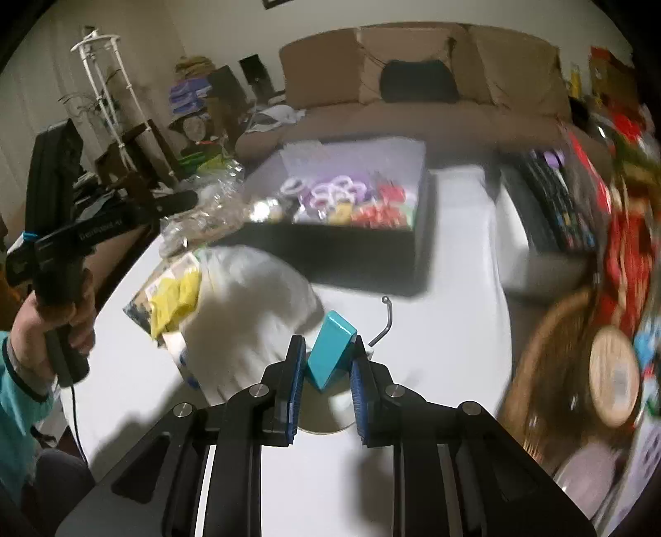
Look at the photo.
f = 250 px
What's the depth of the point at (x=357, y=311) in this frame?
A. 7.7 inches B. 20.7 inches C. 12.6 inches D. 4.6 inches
C.
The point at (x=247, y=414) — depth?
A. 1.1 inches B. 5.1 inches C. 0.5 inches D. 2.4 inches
D.
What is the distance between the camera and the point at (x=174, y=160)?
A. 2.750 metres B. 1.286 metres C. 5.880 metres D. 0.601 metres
B.
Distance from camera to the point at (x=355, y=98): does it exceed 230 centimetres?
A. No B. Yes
A.
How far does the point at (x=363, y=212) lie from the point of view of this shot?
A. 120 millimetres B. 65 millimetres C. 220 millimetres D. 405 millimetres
D.
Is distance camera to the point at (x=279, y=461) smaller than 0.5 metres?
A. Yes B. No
A.
